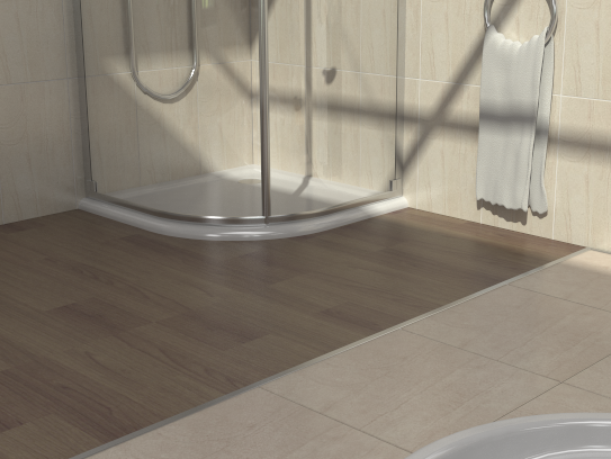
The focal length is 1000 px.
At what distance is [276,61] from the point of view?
3.35m

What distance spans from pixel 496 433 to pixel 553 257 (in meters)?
1.31

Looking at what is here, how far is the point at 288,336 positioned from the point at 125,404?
0.52 meters

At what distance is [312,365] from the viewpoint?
242 cm

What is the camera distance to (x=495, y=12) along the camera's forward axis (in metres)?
3.41

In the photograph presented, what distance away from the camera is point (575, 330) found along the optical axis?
2614 millimetres

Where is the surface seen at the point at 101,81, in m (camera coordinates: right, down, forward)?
(-0.74, -0.54, 3.66)

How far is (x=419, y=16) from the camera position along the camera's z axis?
144 inches

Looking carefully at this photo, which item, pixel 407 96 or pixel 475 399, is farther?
pixel 407 96

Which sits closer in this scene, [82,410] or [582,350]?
[82,410]

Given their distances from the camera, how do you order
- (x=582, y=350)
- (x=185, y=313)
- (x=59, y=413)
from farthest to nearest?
1. (x=185, y=313)
2. (x=582, y=350)
3. (x=59, y=413)

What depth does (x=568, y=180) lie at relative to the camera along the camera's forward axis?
131 inches

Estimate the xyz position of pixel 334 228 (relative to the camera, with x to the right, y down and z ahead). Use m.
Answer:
(0.11, 0.00, 3.58)

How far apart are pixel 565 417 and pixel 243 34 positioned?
1770 mm

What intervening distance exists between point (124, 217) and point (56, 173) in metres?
0.34

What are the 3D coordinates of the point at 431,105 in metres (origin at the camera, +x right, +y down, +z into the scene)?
(0.47, -0.46, 3.69)

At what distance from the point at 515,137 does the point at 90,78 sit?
157 cm

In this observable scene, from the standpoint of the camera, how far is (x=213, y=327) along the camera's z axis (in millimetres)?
2660

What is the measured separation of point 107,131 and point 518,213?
1.52 m

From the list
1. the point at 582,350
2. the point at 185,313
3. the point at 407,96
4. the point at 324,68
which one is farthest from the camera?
the point at 407,96

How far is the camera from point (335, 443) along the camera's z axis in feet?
6.67

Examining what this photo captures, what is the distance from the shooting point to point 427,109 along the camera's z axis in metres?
3.71

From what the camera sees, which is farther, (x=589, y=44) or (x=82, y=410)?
(x=589, y=44)
